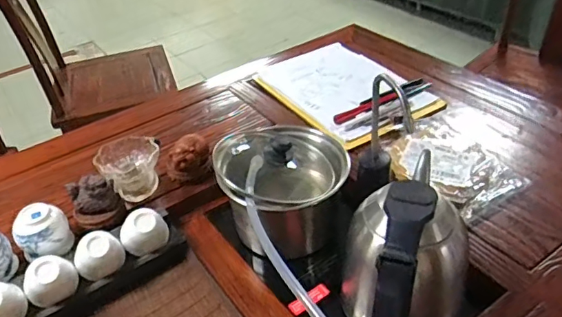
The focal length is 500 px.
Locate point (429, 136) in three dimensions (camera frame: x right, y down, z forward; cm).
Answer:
(23.6, -3.5, 79.3)

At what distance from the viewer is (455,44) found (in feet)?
8.960

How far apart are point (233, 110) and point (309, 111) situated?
150 millimetres

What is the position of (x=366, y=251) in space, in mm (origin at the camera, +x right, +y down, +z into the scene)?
(91, 98, 527)

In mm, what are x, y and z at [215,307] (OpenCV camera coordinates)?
(-81, 186, 623)

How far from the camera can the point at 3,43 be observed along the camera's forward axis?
7.806 ft

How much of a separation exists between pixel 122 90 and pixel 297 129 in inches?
46.94

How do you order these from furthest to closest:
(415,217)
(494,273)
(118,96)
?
(118,96), (494,273), (415,217)

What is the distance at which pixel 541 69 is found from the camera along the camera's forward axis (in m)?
1.669

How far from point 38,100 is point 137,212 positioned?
1.584 m

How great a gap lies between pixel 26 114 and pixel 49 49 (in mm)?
427

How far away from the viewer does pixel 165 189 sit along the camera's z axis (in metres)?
0.799

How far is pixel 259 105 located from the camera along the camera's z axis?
3.143 feet

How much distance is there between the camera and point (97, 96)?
174.9 cm

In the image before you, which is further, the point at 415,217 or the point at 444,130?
the point at 444,130

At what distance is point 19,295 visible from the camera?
605 mm

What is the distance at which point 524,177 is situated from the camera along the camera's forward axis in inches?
29.25

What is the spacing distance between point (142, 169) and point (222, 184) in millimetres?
161

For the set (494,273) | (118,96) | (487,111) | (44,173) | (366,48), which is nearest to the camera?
(494,273)

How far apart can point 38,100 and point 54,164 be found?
1.350 metres

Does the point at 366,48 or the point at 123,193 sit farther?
the point at 366,48

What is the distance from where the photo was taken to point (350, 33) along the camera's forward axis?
119.0 centimetres

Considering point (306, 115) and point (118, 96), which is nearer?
point (306, 115)
